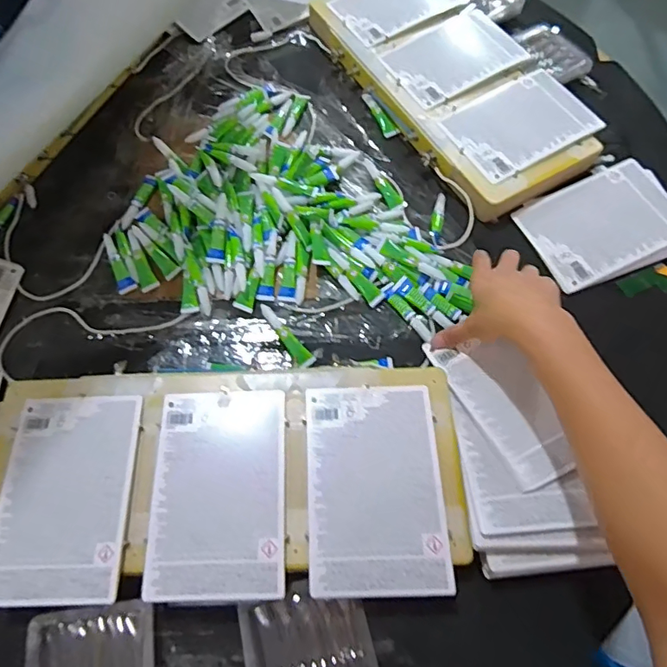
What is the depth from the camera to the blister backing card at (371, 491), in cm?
42.8
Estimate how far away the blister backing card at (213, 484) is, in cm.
43.1
